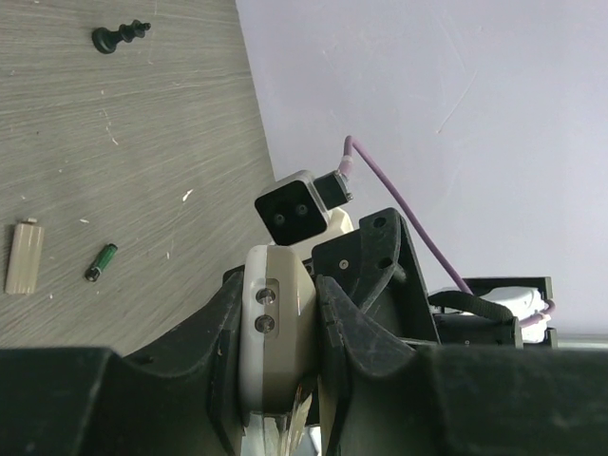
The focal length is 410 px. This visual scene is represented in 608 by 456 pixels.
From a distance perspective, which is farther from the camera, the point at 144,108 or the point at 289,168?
the point at 289,168

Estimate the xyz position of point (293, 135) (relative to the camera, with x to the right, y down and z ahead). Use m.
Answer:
(-0.022, -0.179, 0.792)

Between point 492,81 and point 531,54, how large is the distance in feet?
0.209

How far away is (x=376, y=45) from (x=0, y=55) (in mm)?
555

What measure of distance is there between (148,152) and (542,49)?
1.989 ft

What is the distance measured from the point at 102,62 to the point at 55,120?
0.309 ft

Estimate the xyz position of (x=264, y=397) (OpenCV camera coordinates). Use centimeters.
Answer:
(-1.0, 4.2, 10.0)

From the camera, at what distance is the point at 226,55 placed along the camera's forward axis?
0.664m

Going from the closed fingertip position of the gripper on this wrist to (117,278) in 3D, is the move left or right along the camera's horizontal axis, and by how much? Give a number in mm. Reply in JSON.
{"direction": "left", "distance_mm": 184}

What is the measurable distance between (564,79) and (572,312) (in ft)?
1.404

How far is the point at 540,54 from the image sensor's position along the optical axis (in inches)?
25.46

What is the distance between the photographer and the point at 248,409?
0.334 ft

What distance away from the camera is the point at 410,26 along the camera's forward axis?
0.675 meters

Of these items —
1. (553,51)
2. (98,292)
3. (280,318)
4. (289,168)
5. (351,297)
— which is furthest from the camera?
(289,168)

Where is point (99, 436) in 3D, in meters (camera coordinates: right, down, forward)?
(-0.019, 0.019, 0.037)

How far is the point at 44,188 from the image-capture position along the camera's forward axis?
1.135 feet

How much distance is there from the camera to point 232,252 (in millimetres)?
633

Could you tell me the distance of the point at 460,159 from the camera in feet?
2.416

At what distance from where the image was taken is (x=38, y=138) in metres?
0.345

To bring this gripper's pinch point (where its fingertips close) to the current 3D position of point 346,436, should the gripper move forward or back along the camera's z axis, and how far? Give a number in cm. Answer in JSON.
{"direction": "back", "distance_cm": 8.0}

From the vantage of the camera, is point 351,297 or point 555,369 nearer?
point 555,369

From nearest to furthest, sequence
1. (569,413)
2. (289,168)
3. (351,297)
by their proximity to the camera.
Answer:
(569,413)
(351,297)
(289,168)

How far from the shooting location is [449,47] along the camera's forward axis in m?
0.673

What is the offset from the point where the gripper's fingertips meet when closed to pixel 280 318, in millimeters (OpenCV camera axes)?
(3, 5, -42)

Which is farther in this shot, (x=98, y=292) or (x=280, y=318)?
(x=98, y=292)

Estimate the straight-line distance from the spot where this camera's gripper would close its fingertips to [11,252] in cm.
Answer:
27.6

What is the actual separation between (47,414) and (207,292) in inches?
21.66
